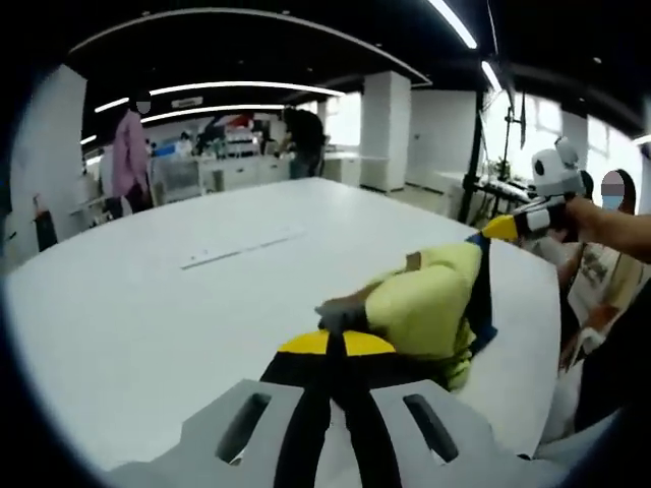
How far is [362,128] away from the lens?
4252 mm

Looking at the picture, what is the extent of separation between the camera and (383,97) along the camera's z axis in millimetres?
3606

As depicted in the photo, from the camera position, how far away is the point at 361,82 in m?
4.174

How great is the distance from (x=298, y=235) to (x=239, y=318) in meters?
0.265

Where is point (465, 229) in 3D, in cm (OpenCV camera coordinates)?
(39.6, -2.9, 57.2)

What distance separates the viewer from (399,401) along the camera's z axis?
52 millimetres

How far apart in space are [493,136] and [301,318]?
193.28 inches

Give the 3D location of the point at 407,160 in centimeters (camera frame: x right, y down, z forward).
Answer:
(158.1, -172.1, 432.1)

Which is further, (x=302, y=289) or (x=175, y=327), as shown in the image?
(x=302, y=289)

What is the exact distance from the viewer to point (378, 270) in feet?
1.217

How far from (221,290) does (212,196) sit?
2.225ft

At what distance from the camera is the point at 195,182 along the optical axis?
5.788ft

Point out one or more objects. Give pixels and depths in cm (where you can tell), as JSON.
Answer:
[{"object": "white pillar", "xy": [387, 127], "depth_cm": 380.2}, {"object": "white table", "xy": [153, 305]}, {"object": "faint marked strip", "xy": [223, 256], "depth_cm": 38.8}, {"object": "yellow garment", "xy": [427, 300]}]

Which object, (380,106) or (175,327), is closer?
(175,327)

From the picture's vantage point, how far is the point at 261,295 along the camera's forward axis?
0.983 ft

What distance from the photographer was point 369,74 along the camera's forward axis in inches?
143.19

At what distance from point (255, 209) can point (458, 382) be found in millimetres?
666
